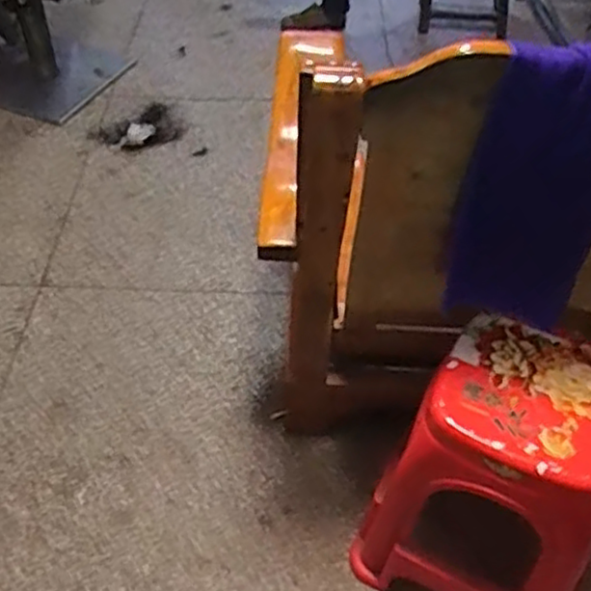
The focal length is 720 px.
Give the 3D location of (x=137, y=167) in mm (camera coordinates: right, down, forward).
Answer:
(-488, -395, 2213)

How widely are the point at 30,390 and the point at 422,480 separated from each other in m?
0.942

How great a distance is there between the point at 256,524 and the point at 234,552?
0.067m

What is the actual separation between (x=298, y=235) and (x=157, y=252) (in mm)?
825

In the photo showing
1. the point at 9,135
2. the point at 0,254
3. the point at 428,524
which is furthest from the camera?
the point at 9,135

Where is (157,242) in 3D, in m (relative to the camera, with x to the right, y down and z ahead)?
(-0.375, -0.143, 1.943)

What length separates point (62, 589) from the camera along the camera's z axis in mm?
1265

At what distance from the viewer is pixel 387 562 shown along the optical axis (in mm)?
1238

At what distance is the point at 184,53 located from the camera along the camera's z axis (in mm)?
2649

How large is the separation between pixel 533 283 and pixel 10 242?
1416 mm

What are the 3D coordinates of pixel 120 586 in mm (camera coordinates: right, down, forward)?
(-314, 524, 1267)

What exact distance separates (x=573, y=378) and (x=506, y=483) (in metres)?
0.198

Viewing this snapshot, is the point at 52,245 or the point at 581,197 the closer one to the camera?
the point at 581,197

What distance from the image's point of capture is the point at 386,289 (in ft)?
4.084

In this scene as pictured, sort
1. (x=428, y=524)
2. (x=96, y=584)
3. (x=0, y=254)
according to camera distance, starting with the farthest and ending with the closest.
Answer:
(x=0, y=254), (x=428, y=524), (x=96, y=584)

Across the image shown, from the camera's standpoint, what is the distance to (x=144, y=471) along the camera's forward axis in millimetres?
1440

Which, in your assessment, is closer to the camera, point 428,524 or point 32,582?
point 32,582

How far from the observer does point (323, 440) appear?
4.941ft

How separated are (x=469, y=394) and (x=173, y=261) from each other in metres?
1.058

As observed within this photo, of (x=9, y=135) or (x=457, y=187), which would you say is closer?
(x=457, y=187)

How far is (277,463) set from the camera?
4.781 feet

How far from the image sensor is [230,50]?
107.78 inches

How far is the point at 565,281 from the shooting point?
1016mm
